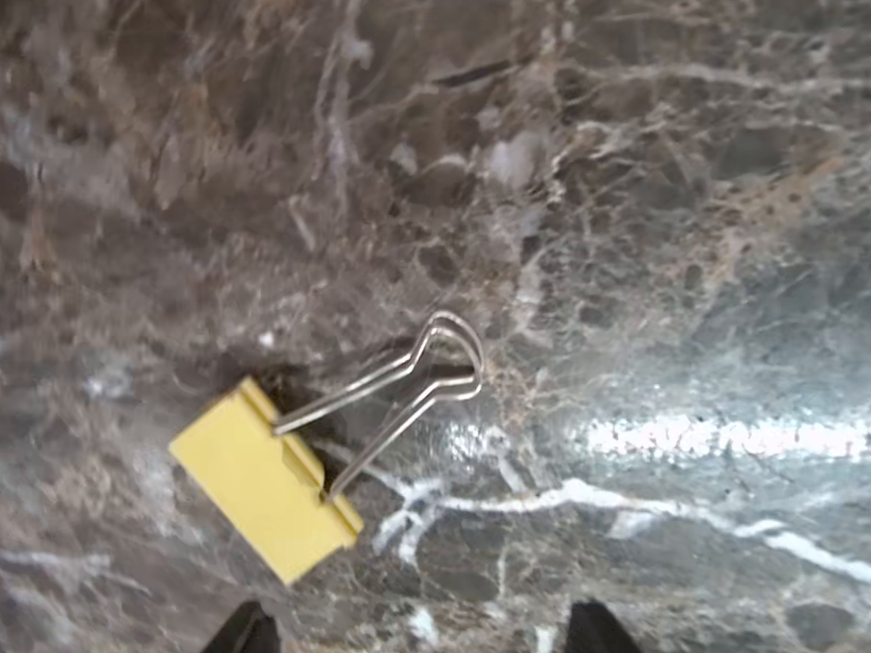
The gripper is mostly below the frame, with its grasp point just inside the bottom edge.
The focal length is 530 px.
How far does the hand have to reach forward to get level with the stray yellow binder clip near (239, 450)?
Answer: 5.3 centimetres
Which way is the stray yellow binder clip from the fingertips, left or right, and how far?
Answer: 4.9 centimetres left
